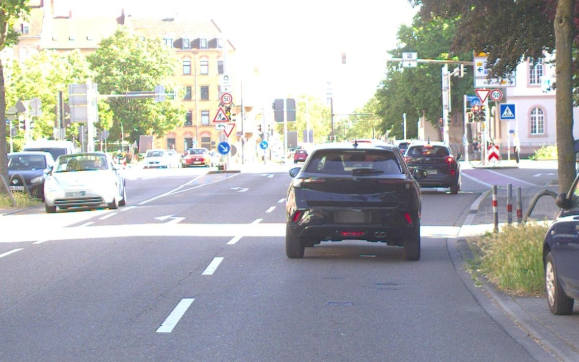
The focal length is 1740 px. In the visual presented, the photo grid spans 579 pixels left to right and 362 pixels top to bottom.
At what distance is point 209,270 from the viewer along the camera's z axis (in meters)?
20.4

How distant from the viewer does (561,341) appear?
13.6 meters

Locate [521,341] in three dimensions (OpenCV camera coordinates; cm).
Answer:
(184, 127, 1382)

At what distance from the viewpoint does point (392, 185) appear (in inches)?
863

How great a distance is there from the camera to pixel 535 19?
5150 centimetres

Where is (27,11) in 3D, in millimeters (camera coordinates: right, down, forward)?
(-6760, -4326, 45102)

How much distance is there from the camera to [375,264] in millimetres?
22175

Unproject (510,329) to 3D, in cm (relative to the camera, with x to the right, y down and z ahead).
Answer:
(187, 124, 1470)

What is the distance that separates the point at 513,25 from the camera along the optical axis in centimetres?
5132

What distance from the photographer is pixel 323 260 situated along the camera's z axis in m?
22.5

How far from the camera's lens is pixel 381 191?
21.9 m

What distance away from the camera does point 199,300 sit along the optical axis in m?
17.0
